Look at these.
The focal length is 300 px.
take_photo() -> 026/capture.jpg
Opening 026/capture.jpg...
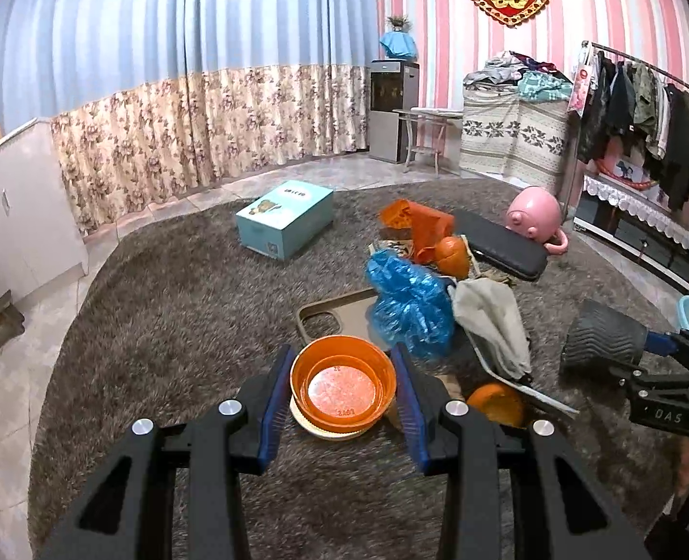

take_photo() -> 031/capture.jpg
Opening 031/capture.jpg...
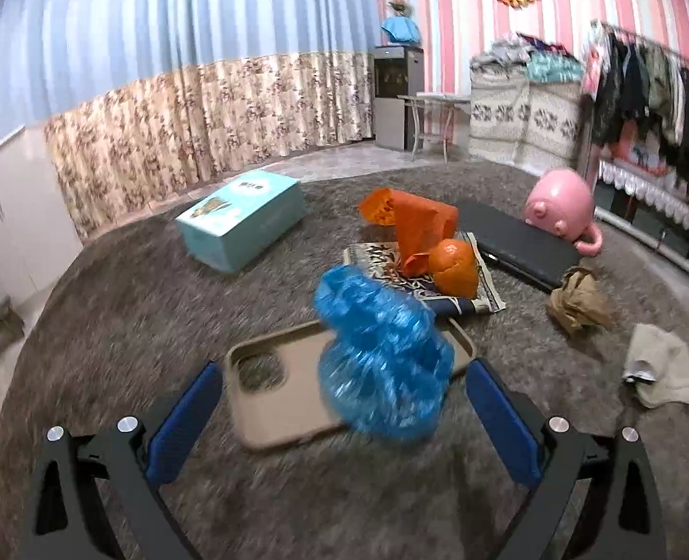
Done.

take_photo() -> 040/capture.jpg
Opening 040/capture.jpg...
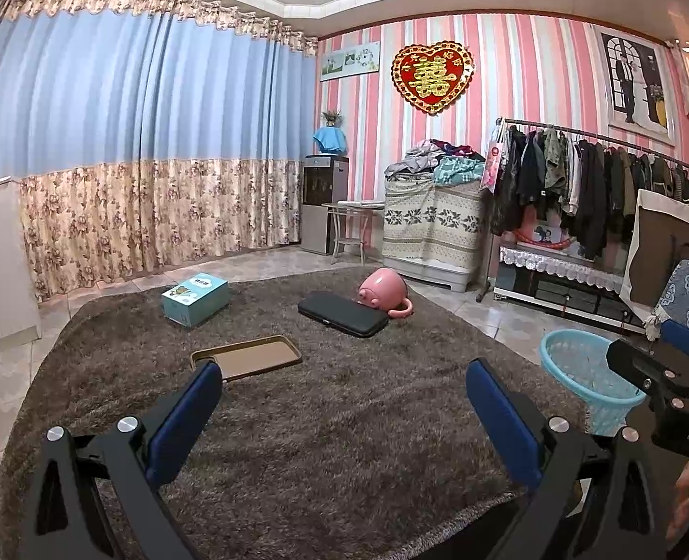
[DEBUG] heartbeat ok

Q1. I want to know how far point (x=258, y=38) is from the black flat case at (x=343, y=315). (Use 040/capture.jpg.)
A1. 313.8 centimeters

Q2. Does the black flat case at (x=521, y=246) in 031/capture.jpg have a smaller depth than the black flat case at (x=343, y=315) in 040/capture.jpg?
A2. yes

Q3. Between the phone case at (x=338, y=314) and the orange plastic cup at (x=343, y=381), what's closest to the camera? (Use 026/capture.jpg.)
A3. the orange plastic cup

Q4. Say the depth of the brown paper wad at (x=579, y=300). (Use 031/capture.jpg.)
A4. 15.8 centimeters

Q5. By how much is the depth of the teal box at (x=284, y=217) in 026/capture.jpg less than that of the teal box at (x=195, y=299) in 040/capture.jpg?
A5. 13.0 centimeters

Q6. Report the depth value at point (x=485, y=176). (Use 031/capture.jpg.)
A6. 38.7 centimeters

